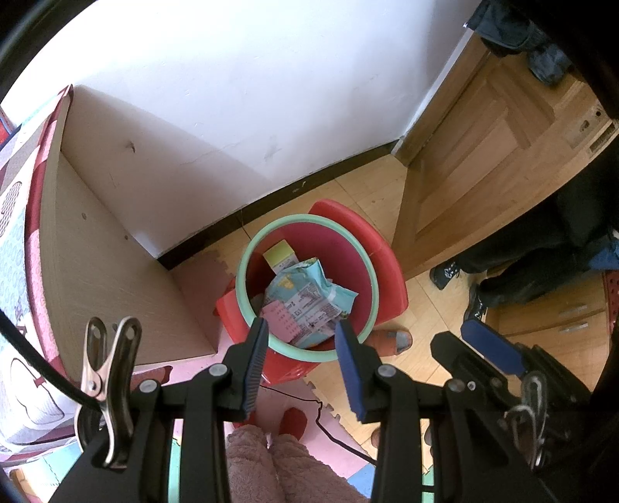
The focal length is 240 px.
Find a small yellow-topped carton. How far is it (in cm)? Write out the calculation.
Position in the image: (279, 254)
Edges: (268, 265), (293, 249)
Span in pixels = √((293 − 268)² + (265 − 249)²) = 30 px
Physical span ≈ 5.1 cm
Depth = focal length × physical span ÷ span in pixels = 240 × 5.1 ÷ 30 = 40.8 cm
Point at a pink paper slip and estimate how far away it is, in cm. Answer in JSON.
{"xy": [284, 319], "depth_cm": 42.2}
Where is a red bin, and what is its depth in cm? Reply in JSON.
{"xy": [371, 248], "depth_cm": 42.5}
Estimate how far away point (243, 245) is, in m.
0.867
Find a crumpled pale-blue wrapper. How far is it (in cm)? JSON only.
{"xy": [310, 294], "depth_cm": 41.9}
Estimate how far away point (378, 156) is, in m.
1.122
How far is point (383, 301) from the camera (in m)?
0.427
